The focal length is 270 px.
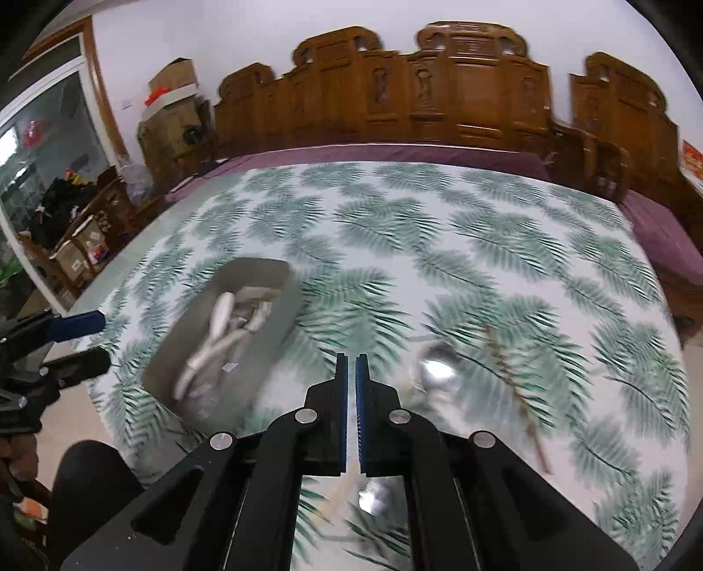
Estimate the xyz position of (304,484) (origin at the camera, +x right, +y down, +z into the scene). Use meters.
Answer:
(-0.039, 0.160, 0.188)

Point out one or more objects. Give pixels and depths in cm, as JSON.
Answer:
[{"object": "metal tray", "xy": [277, 308], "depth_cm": 27.6}, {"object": "metal spoon", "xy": [437, 374], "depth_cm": 22.1}]

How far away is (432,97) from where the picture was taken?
37.57 inches

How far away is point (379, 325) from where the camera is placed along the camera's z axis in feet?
0.961

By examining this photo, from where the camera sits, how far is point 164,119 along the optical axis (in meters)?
1.256

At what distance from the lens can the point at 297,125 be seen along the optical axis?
132.7 cm

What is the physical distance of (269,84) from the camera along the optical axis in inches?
48.45

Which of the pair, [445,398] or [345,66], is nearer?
[445,398]

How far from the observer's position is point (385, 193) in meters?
0.510

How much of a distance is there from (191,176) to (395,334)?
186.8 cm

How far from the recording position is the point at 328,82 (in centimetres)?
110.8

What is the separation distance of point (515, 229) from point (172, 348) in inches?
20.40

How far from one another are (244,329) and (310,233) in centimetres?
20.8

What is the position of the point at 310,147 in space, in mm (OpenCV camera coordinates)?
(-216, -819, 1323)

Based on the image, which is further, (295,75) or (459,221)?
(295,75)

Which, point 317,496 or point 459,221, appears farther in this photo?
point 459,221

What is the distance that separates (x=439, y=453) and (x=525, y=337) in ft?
0.799

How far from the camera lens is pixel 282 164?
3.887ft
